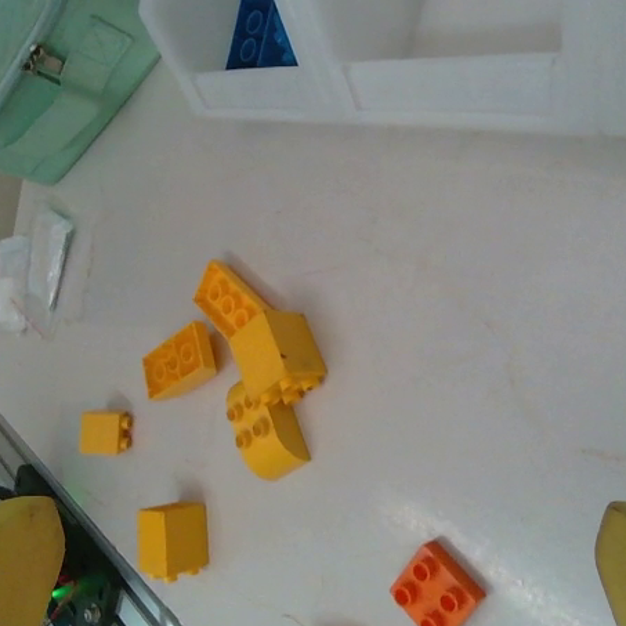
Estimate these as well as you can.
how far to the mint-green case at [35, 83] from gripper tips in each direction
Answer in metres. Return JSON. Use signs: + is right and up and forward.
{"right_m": -0.220, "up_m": 0.057, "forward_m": 0.373}
